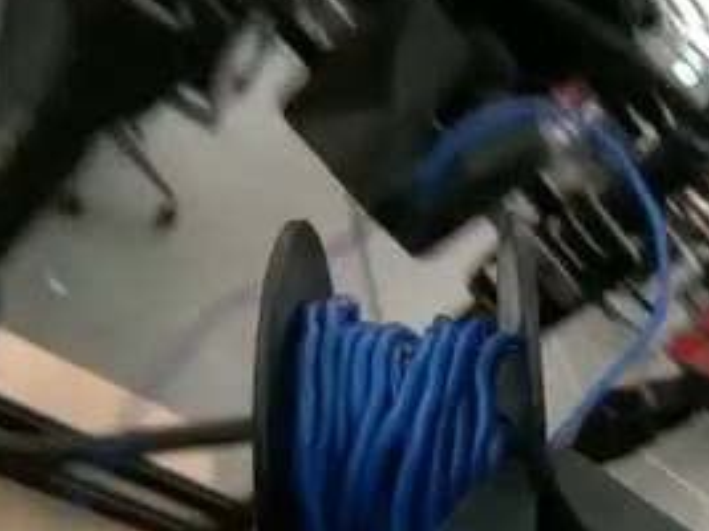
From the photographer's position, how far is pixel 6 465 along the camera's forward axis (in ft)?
2.601

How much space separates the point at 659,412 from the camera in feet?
2.705

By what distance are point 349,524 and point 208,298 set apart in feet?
9.552

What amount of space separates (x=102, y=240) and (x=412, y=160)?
2.673m

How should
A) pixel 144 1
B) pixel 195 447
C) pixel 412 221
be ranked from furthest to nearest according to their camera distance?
pixel 195 447 > pixel 144 1 > pixel 412 221

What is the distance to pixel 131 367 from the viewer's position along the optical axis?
2463 millimetres

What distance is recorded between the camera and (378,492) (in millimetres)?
111

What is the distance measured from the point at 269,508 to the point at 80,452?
747mm

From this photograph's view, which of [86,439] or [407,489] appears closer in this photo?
[407,489]

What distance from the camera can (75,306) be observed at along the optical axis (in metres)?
2.482

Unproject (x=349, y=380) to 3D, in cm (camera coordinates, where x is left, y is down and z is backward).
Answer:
(0.0, 1.6, -12.0)

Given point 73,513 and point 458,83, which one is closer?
point 458,83

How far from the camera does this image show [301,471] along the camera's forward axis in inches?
4.55

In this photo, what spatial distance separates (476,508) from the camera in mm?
83

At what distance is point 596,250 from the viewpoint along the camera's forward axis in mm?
303

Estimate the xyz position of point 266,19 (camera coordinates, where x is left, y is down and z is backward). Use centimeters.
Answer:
(2.7, -7.8, -29.0)

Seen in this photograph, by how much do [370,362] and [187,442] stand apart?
72.2 cm

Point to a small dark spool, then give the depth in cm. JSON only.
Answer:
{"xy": [389, 439], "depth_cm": 11.1}
